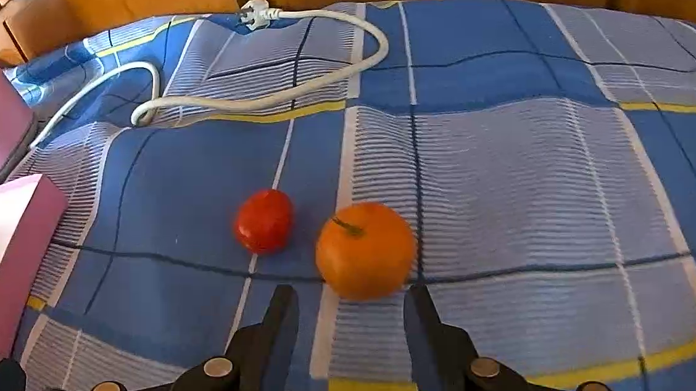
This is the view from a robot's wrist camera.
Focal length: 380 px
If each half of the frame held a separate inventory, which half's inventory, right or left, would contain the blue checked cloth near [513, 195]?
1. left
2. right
2.
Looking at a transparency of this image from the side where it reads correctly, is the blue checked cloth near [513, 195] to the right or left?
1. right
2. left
1.
